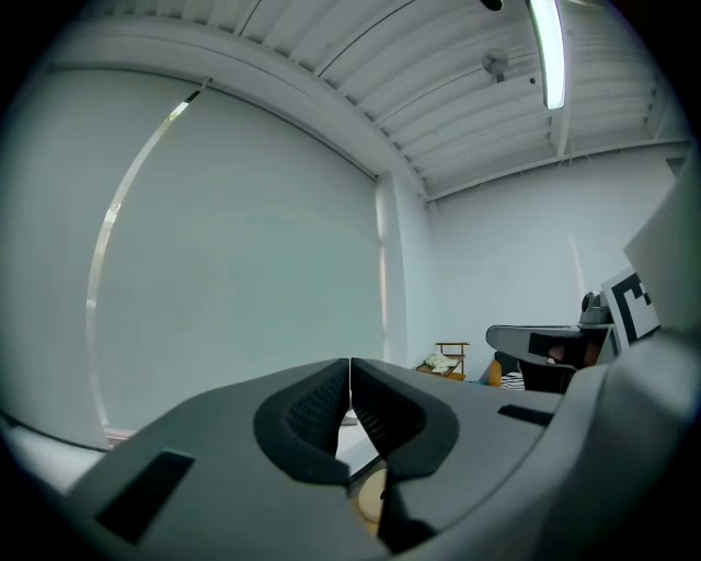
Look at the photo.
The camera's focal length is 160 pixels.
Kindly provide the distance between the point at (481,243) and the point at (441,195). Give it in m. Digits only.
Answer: 0.99
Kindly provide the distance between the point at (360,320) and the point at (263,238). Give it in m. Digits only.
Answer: 0.92
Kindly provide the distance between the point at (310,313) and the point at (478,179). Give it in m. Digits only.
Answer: 2.89
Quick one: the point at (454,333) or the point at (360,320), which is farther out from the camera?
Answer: point at (454,333)
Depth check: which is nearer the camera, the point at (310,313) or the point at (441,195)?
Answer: point at (310,313)
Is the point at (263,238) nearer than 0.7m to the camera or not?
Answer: no
